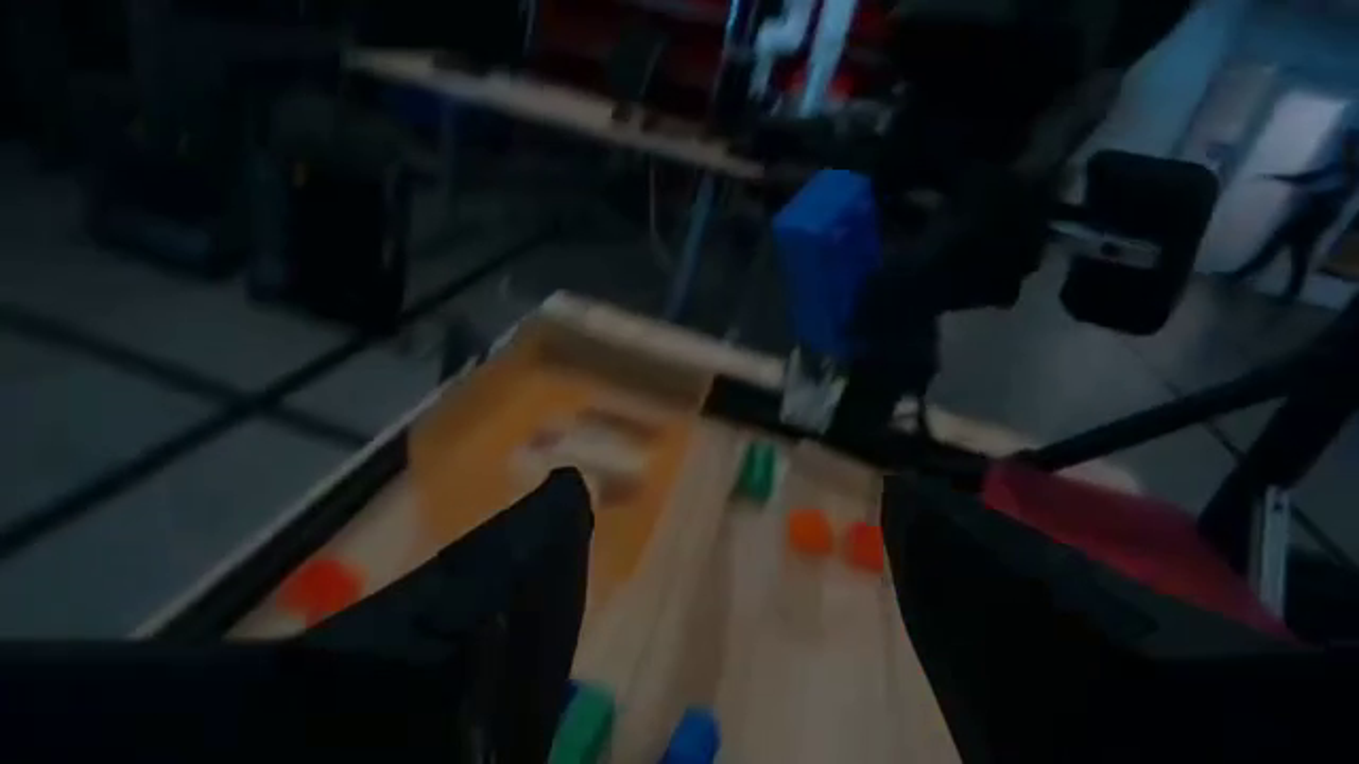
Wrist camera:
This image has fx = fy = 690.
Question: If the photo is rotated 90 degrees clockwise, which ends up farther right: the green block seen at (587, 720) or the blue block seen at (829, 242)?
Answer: the blue block

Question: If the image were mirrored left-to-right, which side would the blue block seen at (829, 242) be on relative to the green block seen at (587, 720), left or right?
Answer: left

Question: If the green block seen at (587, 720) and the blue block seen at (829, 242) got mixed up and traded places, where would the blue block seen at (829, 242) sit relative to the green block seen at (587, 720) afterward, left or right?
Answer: left

